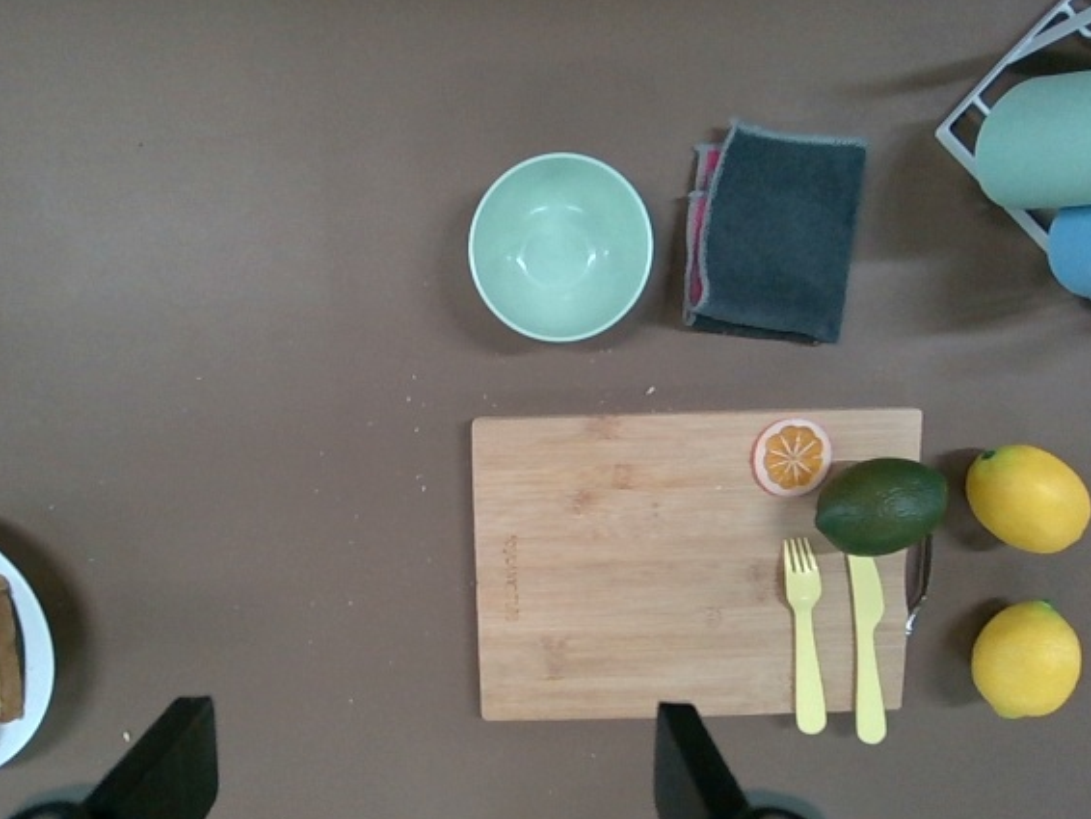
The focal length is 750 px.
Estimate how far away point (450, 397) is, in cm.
55.6
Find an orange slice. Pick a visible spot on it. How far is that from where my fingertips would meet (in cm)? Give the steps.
Where the fingertips would meet: at (443, 719), depth ≈ 16.4 cm
Orange slice: at (793, 446), depth ≈ 53.9 cm
Forward = object depth - fingertip depth = 53.9 - 16.4 = 37.5 cm
Right of the fingertips ≈ 22.8 cm
Down from the fingertips ≈ -6.1 cm
Distance = sqrt(forward^2 + right^2 + down^2) = sqrt(37.5^2 + 22.8^2 + (-6.1)^2) = 44.3 cm
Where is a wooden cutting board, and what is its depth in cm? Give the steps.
Location: (631, 532)
Opposite edges: (695, 413), (704, 713)
Span in the image = sqrt((704 - 695)^2 + (713 - 413)^2) = 300 px
Actual span ≈ 23.6 cm
Distance from the camera = focal length * actual span / span in the image = 750 * 23.6 / 300 = 59.0 cm
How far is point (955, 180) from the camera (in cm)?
52.6
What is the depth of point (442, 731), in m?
0.600
